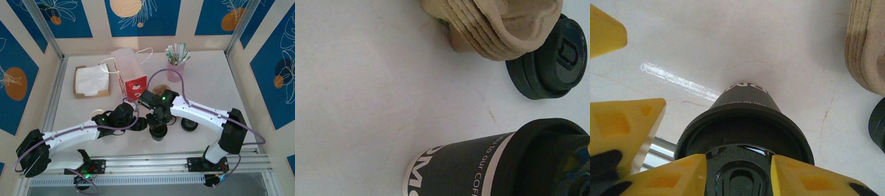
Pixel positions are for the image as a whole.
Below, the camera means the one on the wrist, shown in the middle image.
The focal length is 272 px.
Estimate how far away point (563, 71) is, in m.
0.27
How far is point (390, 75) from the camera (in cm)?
21.3
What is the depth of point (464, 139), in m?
0.24
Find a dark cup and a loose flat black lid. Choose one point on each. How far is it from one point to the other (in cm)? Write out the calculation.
Dark cup: at (462, 193), depth ~ 13.9 cm
Loose flat black lid: at (548, 59), depth ~ 25.6 cm
Gap across the image ~ 14.3 cm
Depth gap = 25.6 - 13.9 = 11.7 cm
Straight-line distance = sqrt(gap across the image**2 + depth gap**2) = sqrt(14.3**2 + 11.7**2) = 18.5 cm
